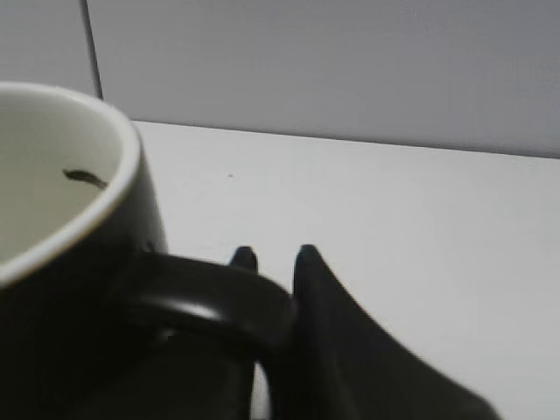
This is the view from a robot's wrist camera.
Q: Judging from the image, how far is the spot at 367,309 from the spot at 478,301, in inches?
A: I'd say 1.7 inches.
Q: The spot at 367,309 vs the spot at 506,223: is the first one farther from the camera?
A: No.
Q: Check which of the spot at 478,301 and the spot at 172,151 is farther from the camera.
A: My answer is the spot at 172,151.
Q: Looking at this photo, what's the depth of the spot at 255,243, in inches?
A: The camera is 7.2 inches from the spot at 255,243.
